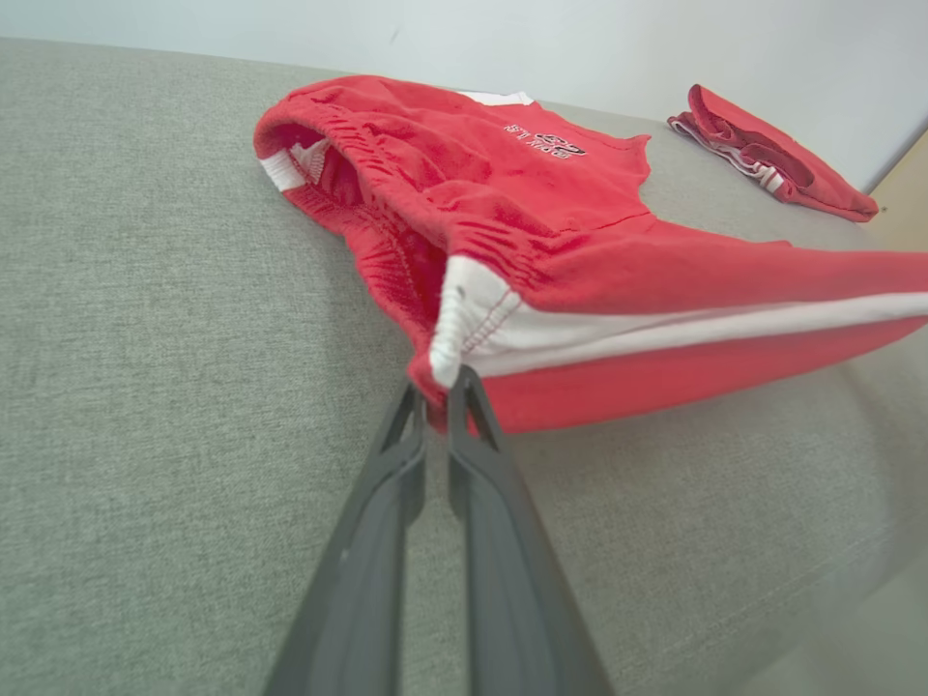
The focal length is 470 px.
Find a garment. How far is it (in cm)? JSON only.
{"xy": [733, 133], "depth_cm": 48.5}
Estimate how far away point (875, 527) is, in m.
0.219
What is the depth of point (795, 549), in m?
0.198
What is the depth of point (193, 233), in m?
0.202
